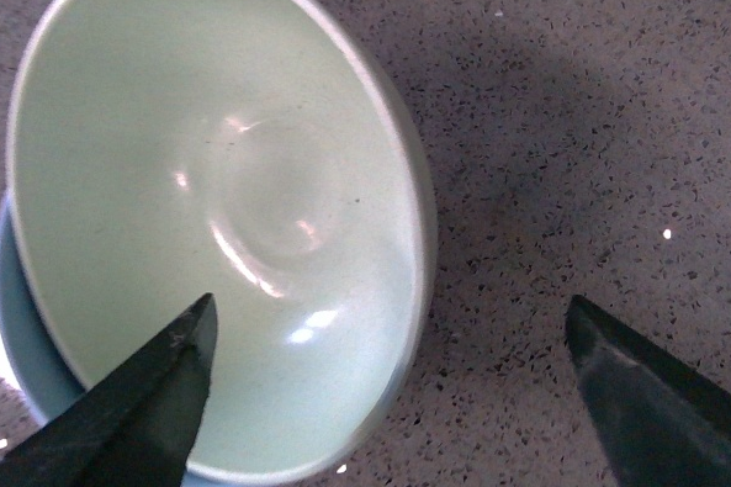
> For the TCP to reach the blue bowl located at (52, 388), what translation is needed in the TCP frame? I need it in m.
0.093 m to the left, 0.050 m down and 0.019 m forward.
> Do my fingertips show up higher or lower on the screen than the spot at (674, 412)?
Higher.
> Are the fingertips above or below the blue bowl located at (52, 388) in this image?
Above.
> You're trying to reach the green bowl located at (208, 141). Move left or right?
Left.
